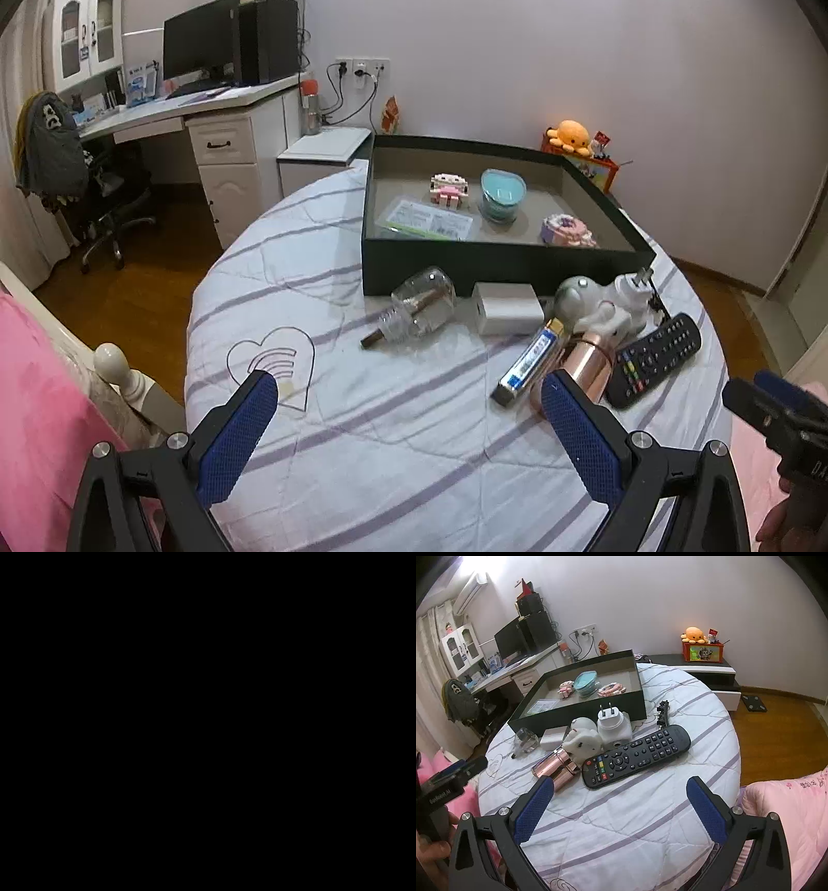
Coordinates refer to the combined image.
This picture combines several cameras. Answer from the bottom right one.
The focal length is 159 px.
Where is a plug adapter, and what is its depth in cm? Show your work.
Pixel: (613, 725)
Endpoints: (608, 708), (619, 745)
Span in pixels = sqrt((619 - 608)^2 + (745 - 708)^2) = 39 px
Physical span ≈ 5.5 cm
Depth = focal length * physical span / span in pixels = 159 * 5.5 / 39 = 22.4 cm
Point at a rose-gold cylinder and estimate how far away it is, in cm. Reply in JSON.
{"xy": [559, 764], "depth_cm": 19.6}
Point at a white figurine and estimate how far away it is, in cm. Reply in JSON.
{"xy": [583, 740], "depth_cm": 20.5}
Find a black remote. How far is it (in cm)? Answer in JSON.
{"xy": [635, 755], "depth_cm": 20.2}
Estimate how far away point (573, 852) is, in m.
0.136
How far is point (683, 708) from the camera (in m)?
0.264
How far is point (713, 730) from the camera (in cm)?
21.4
